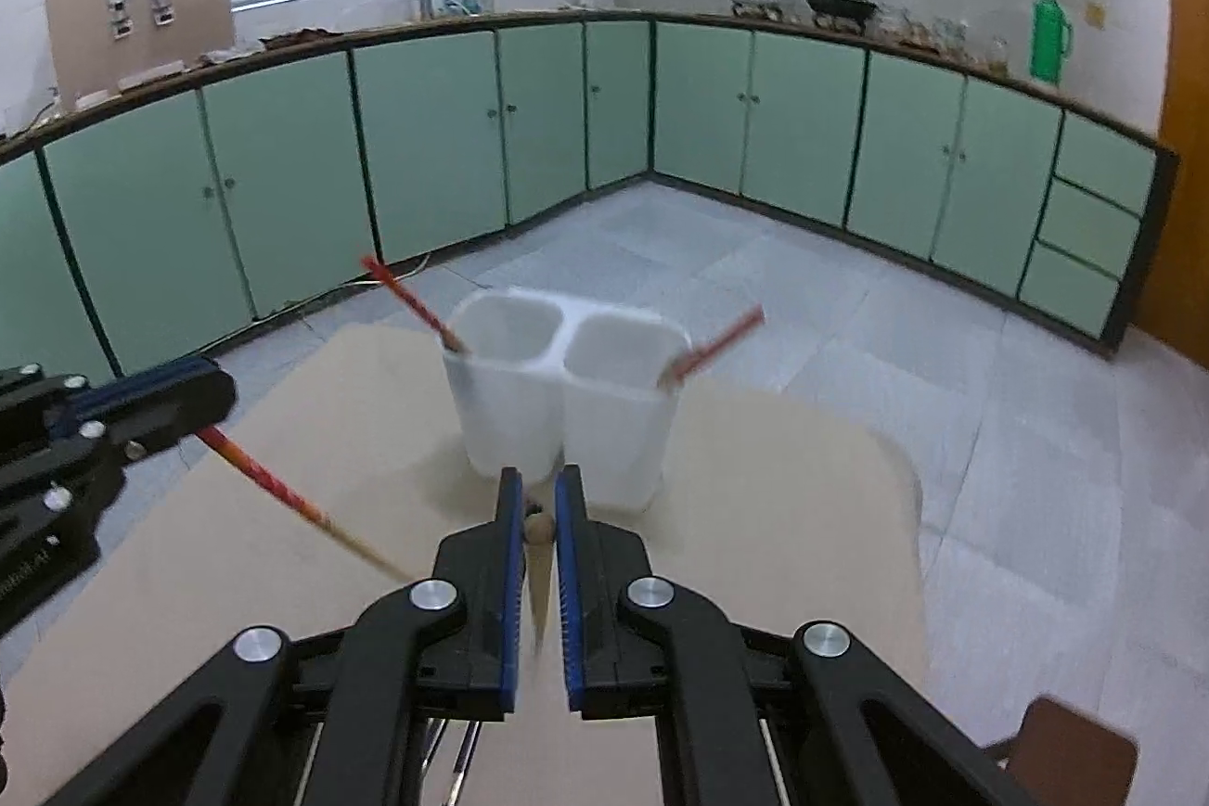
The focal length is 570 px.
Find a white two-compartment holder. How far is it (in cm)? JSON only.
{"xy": [555, 377], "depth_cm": 31.8}
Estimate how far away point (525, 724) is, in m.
0.254
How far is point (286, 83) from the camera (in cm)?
127.2
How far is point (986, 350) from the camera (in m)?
1.316
